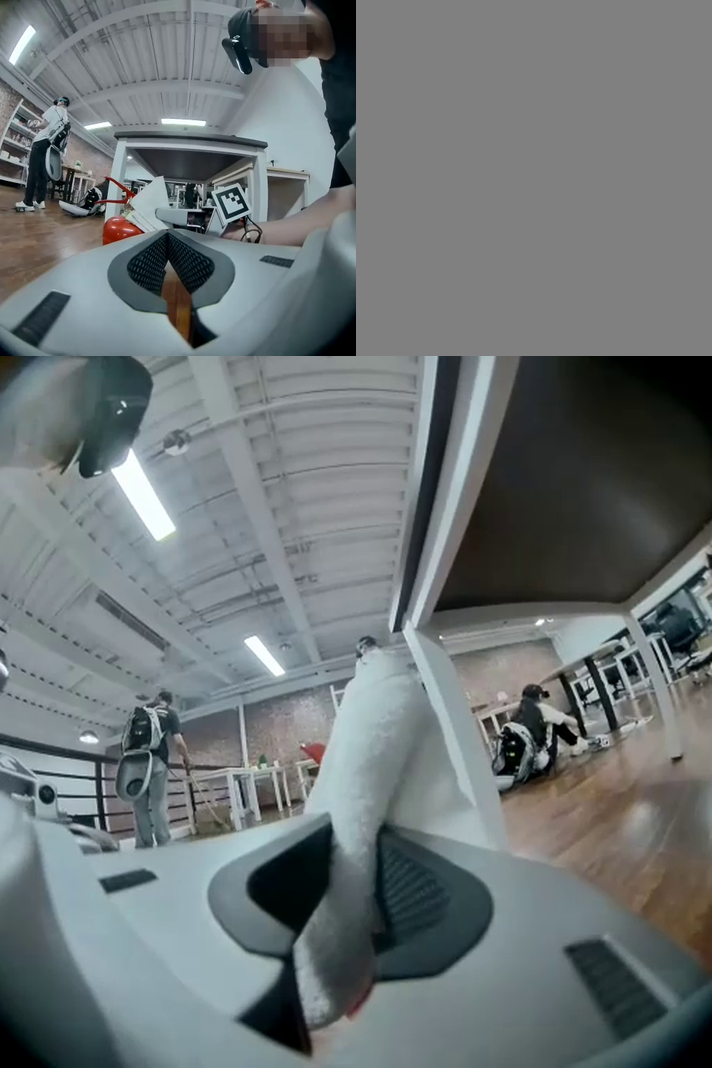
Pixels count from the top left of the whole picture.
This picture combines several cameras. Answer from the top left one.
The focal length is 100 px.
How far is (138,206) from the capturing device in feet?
0.708

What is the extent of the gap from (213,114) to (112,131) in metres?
3.718

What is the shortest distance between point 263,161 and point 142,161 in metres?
0.795

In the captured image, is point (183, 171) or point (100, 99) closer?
point (183, 171)

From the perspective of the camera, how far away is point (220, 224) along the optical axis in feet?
0.566

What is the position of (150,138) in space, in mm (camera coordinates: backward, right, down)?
(-482, -132, -196)

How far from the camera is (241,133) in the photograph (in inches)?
95.73

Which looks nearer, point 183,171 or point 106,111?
point 183,171

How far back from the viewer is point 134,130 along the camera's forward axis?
11.458 feet

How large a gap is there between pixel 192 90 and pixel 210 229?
2638mm

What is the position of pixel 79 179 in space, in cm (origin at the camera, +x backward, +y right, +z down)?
(-322.1, -394.0, 5.9)

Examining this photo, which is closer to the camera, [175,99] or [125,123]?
[175,99]

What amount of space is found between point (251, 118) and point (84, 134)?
18.317ft

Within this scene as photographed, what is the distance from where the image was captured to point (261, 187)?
43.3 cm

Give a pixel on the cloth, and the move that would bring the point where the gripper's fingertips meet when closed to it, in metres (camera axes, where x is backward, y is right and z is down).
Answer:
(150,204), offset (-0.115, -0.060, 0.007)

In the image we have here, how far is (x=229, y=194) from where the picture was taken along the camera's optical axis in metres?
0.196

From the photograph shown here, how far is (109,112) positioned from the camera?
2748 millimetres

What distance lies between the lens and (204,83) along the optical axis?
1.834 metres

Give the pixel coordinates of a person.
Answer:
(38,161)
